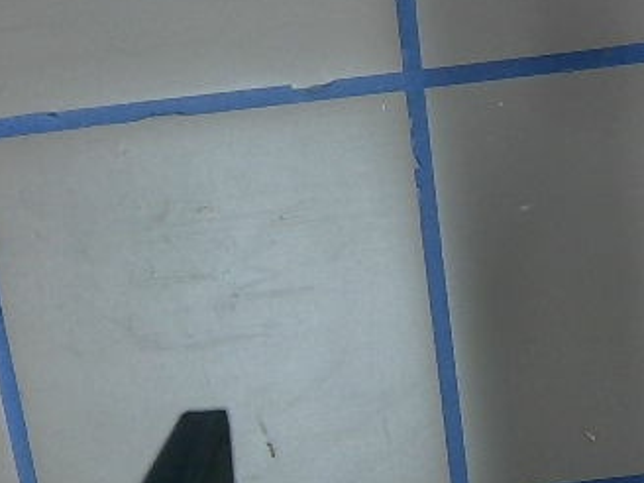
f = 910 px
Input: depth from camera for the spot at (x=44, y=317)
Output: About 50.9 centimetres.
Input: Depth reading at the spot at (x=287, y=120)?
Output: About 47.9 centimetres.
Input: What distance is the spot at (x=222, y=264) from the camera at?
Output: About 49.4 centimetres.
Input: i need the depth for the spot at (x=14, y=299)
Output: About 51.0 centimetres.
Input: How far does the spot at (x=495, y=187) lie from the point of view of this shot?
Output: About 47.2 centimetres.
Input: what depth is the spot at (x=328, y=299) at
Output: About 49.1 centimetres.
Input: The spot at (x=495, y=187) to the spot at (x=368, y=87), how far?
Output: About 8.5 centimetres.
